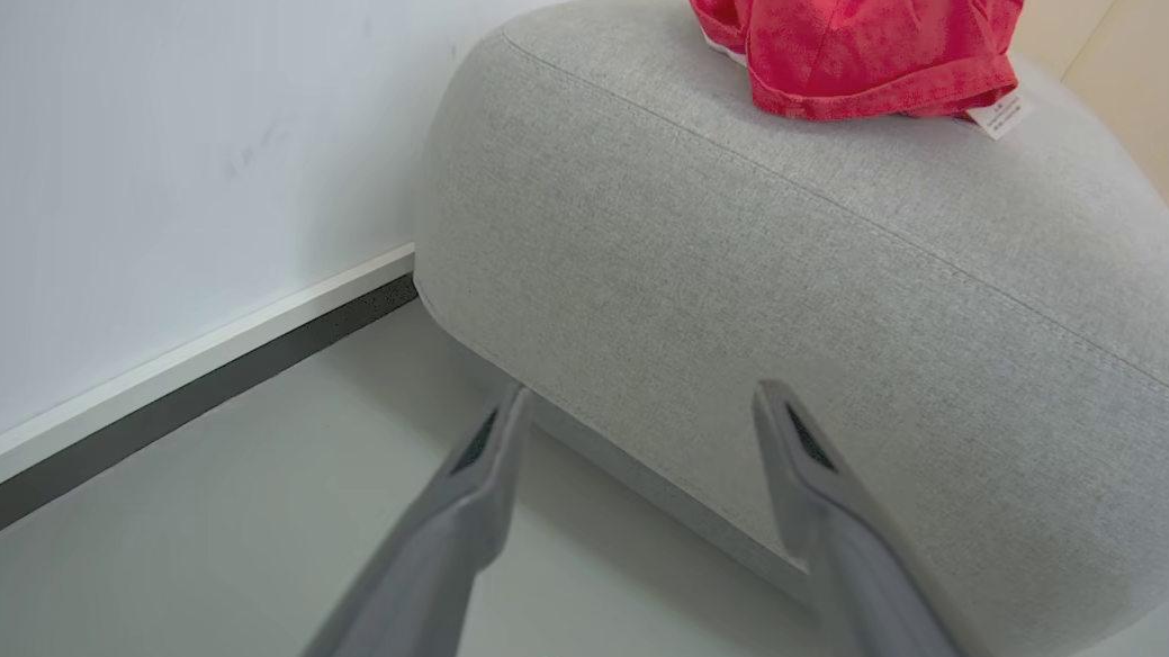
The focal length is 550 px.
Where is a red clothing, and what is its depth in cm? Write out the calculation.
Position in the image: (852, 27)
Edges: (702, 33), (1013, 33)
Apparent size = 1013 - 702 = 311 px
Actual size ≈ 17.0 cm
Depth = focal length · actual size / apparent size = 550 · 17.0 / 311 = 30.1 cm
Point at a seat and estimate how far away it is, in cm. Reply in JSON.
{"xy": [863, 297], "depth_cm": 28.1}
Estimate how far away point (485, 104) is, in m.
0.345
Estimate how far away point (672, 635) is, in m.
0.416
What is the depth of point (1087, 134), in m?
0.398
